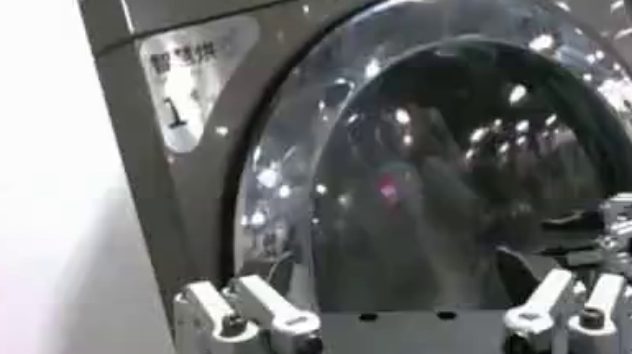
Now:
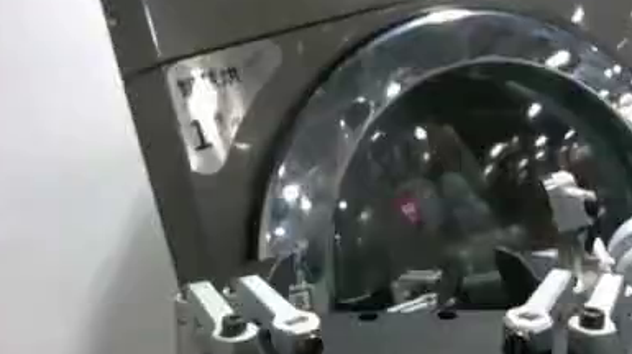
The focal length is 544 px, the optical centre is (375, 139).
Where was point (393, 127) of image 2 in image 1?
[373, 107]
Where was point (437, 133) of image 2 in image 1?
[418, 115]
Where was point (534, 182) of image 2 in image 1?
[515, 168]
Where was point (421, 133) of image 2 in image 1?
[402, 115]
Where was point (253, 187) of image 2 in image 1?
[229, 168]
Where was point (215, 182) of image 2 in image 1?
[190, 161]
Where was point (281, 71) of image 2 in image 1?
[258, 48]
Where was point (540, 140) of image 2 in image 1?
[522, 124]
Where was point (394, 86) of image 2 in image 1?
[374, 65]
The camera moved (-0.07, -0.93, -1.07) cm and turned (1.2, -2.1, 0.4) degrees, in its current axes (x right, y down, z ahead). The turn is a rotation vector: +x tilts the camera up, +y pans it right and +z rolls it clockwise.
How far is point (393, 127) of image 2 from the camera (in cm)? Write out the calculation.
Match in image 1: (373, 107)
Lens distortion: small
With the camera's turn undone = (373, 107) rotated by (-1.2, 2.1, -0.4) degrees = (393, 118)
Disparity in y = 118 - 127 = -9 px, too small to triangulate
Depth ~ 62.6 cm
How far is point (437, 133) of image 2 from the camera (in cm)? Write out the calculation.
Match in image 1: (418, 115)
Lens distortion: small
With the camera's turn undone = (418, 115) rotated by (-1.2, 2.1, -0.4) degrees = (438, 126)
Disparity in y = 126 - 133 = -7 px, too small to triangulate
Depth ~ 65.8 cm
